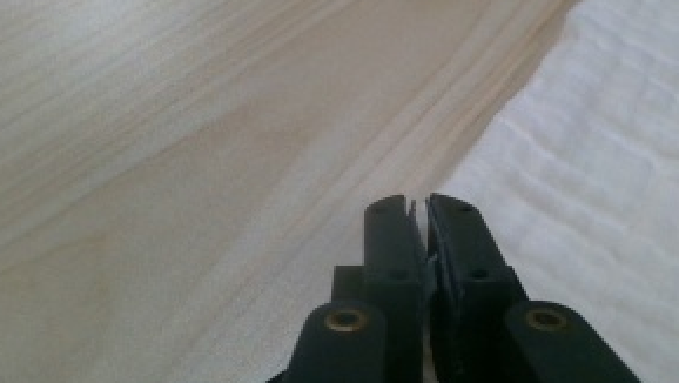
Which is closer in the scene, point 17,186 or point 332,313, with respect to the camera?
point 332,313

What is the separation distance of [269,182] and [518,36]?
0.088 m

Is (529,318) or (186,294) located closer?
(529,318)

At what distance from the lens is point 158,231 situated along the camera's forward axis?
0.391 ft

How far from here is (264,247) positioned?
0.385ft

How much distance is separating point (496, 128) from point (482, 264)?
68mm

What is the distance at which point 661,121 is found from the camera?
137 millimetres

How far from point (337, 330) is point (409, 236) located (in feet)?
0.079

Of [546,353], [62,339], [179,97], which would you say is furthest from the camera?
[179,97]

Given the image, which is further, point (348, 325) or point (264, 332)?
point (264, 332)

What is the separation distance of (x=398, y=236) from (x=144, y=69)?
95 millimetres

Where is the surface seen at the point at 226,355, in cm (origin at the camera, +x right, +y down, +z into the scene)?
(-2.3, 3.4, 10.5)

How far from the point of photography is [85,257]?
0.116m

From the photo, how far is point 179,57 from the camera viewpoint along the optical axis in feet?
0.480

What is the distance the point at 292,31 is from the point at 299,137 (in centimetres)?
3.8

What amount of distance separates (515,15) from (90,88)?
0.411 ft

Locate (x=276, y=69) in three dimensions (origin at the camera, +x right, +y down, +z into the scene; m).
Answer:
(-0.017, -0.034, 0.144)

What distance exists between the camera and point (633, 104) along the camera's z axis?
0.140 meters

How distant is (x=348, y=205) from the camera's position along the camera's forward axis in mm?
123

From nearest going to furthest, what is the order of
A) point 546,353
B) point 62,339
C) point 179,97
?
1. point 546,353
2. point 62,339
3. point 179,97

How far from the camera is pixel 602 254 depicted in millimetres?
117

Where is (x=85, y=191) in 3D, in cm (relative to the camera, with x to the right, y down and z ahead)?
(-6.0, 0.0, 12.4)

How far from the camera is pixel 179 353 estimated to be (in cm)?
10.5
